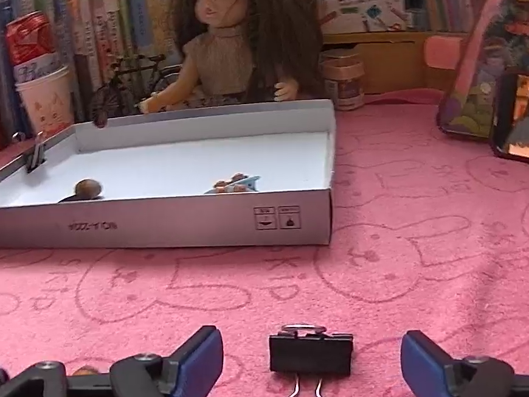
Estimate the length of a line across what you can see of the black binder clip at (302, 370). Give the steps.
Real span ≈ 3.2 cm
Endpoints: (271, 370), (350, 370)
Span in pixels = 350 - 271 = 79 px
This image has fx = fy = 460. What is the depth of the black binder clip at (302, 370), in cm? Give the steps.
Depth = focal length × real span / span in pixels = 460 × 3.2 / 79 = 18.6 cm
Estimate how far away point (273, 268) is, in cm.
25.1
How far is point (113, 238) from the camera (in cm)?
27.0
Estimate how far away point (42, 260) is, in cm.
26.6
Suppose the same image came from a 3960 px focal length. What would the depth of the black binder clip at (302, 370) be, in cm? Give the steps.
Depth = focal length × real span / span in pixels = 3960 × 3.2 / 79 = 160.4 cm
